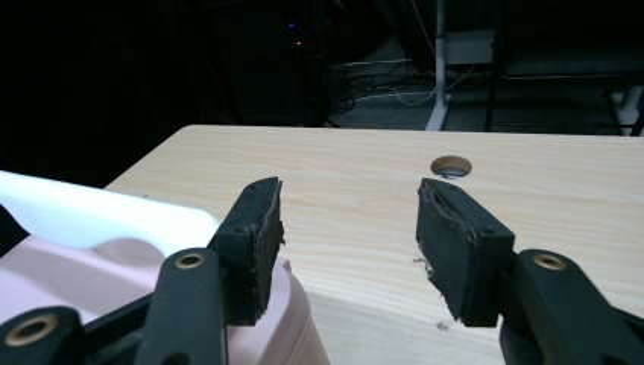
From where the picture was taken, the spot at 301,46 is about 1511 mm away.
From where the picture was taken, the spot at 328,201 is about 416 mm away.
From where the picture was taken, the spot at 251,297 is about 75 mm away.
From where the picture was taken, the spot at 319,233 is about 376 mm away.
From where the picture was taken, the spot at 216,143 is about 606 mm away.
From where the picture was taken, the spot at 625,169 is about 354 mm away.
The spot at 591,234 has a depth from the camera of 302 mm.
